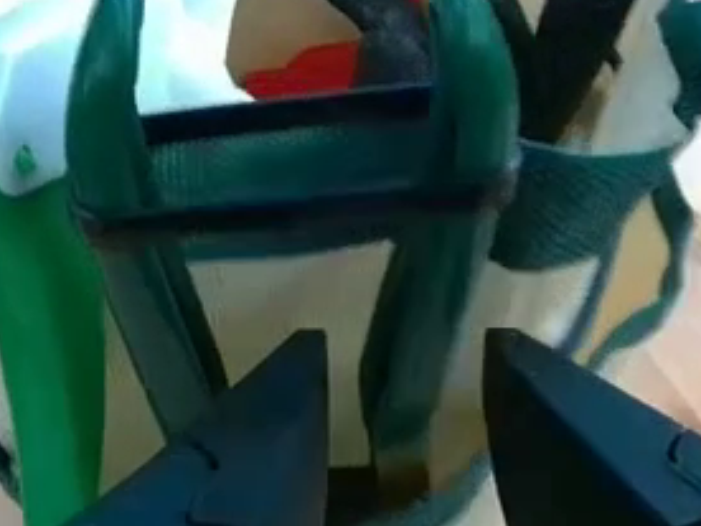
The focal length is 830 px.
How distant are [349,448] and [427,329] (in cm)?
2.8

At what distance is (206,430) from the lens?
77 millimetres

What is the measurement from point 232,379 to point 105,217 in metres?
0.037

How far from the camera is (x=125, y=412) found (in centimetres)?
12.0

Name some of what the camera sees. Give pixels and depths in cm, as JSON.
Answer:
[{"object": "spray bottle", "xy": [19, 82], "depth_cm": 8.9}]

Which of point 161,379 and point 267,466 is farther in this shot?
point 161,379

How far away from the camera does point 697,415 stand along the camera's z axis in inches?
9.27

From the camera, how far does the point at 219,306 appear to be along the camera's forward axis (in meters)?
0.112

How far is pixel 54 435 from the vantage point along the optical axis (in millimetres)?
112

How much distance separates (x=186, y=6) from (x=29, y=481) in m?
0.074

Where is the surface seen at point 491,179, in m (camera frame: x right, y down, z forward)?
(0.017, -0.010, 0.099)

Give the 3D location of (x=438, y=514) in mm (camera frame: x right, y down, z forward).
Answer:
(13, 38, 127)

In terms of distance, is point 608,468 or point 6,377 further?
point 6,377

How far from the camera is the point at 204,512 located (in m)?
0.063

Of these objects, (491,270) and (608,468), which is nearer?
(608,468)

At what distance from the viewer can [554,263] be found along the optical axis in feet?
0.392

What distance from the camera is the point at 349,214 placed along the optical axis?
0.100 m
